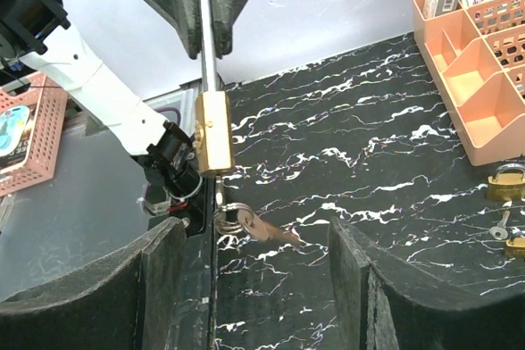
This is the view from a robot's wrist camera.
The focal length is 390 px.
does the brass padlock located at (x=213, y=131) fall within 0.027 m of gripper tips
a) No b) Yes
a
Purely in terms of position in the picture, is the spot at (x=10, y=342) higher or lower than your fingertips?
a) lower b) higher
a
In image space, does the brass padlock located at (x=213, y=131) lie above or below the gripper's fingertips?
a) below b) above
b
